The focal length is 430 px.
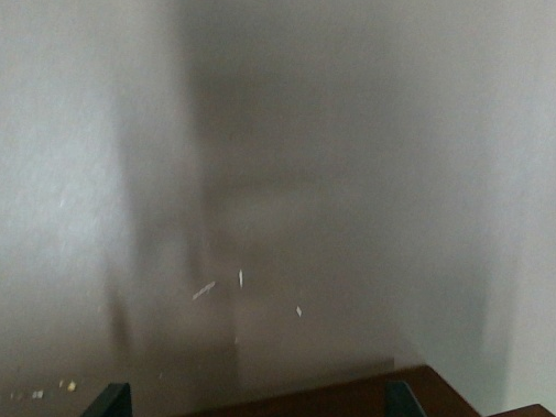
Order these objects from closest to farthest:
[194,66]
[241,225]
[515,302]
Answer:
[194,66] < [241,225] < [515,302]

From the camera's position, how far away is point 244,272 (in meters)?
0.269

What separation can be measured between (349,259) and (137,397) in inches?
6.51

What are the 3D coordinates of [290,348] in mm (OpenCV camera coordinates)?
(8, 96, 288)

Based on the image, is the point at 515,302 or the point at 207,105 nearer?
the point at 207,105

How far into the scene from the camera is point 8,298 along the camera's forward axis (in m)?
0.238

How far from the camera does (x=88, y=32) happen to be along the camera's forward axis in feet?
0.729

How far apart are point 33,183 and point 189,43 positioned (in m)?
0.113

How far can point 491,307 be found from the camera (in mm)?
322

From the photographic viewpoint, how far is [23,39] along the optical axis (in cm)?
21.6

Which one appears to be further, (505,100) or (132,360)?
(505,100)

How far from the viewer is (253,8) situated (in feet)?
0.783

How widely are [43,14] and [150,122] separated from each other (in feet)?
0.230

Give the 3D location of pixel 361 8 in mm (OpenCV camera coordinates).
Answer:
(49, -116, 253)

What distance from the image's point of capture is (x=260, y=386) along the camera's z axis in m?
0.288

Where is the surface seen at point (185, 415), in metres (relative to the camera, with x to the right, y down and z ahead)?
(-0.059, 0.133, 0.267)

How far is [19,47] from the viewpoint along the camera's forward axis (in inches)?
8.52

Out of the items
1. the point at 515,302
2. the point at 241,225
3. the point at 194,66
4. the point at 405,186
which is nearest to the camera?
the point at 194,66

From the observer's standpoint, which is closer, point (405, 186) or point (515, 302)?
point (405, 186)

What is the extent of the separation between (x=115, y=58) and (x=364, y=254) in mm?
190

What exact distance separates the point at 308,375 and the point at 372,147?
163mm

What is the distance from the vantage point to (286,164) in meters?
0.261

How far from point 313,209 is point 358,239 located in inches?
1.53
